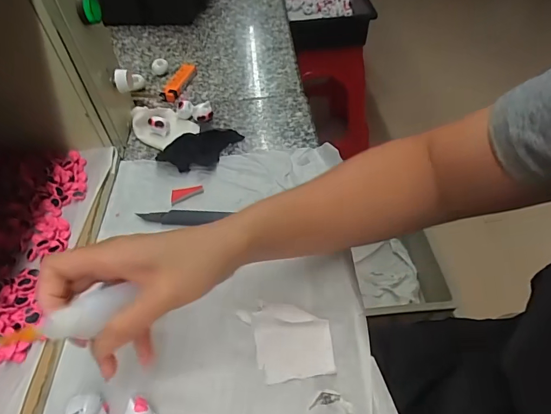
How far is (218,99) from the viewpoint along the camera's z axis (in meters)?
0.542

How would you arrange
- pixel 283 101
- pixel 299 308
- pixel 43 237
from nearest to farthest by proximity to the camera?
pixel 299 308 → pixel 43 237 → pixel 283 101

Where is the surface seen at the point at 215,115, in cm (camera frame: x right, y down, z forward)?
(-7.9, -11.9, 51.2)

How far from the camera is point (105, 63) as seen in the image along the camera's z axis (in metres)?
0.439

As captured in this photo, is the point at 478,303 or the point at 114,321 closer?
the point at 114,321

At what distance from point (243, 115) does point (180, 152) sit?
11.3 centimetres

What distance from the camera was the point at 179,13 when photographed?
2.270 feet

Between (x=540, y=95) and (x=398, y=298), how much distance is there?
97.0 centimetres

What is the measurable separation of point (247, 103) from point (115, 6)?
0.349m

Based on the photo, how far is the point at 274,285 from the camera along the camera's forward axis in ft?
1.075

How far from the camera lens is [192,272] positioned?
9.31 inches

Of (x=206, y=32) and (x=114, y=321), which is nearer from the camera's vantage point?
(x=114, y=321)

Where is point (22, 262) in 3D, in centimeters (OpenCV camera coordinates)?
(-22.3, 4.9, 34.7)

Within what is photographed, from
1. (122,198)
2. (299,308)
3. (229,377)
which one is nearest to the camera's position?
(229,377)

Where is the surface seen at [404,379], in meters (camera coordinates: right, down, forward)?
(0.124, 0.166, 0.379)

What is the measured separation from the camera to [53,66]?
0.373 metres

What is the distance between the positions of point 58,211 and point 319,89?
1316mm

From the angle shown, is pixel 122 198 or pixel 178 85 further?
pixel 178 85

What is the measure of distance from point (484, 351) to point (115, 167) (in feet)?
1.377

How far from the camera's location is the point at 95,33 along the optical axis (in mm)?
411

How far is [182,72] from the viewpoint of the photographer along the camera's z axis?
57.4 centimetres

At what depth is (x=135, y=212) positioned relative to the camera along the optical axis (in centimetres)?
39.4

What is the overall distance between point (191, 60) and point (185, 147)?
24.9 cm
